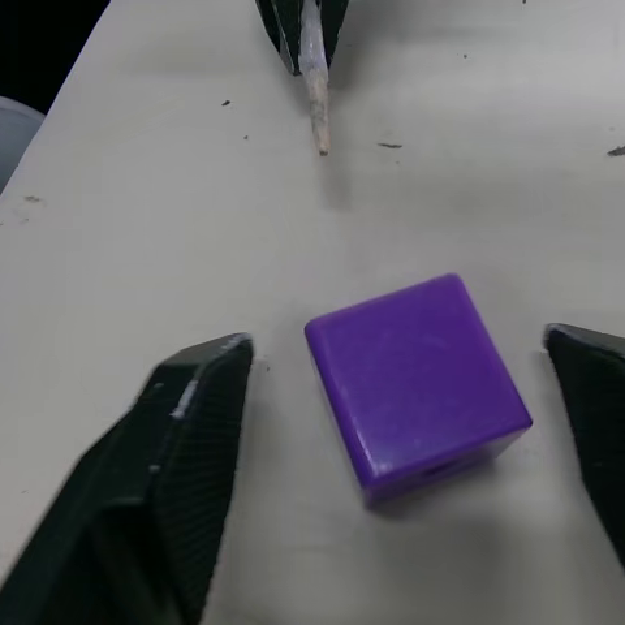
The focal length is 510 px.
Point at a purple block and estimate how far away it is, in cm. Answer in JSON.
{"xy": [422, 393], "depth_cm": 7.9}
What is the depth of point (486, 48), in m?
0.146
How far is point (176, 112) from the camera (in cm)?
14.0
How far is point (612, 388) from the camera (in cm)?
7.8
